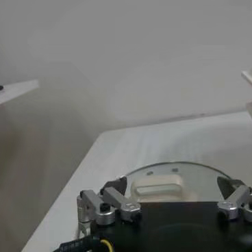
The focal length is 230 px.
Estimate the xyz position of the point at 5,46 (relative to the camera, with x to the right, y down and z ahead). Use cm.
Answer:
(-37.6, -24.8, 77.4)

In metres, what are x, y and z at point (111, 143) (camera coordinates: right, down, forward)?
(-0.042, 0.053, 0.694)

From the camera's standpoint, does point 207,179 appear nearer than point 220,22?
Yes

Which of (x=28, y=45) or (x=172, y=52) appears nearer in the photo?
(x=172, y=52)

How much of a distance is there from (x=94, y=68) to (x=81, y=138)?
0.26 meters

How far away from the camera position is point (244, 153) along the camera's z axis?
465mm

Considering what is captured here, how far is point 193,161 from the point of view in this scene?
0.49 m

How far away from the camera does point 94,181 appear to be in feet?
1.74

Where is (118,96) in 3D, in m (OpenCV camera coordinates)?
(-0.023, -0.097, 0.751)

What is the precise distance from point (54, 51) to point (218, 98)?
20.96 inches

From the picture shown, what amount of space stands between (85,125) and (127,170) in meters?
0.34

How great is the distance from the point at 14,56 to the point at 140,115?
44.1 centimetres

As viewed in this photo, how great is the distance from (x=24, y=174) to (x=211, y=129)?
766mm

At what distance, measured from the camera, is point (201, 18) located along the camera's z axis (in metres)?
0.60

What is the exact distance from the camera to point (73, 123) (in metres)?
0.83

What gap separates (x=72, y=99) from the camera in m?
0.79

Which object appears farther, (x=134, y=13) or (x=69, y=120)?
(x=69, y=120)

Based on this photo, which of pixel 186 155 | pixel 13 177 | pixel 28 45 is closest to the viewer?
pixel 186 155

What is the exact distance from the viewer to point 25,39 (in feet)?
2.45

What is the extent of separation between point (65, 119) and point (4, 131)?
0.26m

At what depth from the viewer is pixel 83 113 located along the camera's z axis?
31.71 inches

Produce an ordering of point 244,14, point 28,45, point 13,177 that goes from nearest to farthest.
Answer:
point 244,14 → point 28,45 → point 13,177

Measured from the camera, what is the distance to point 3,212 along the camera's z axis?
109.9 cm
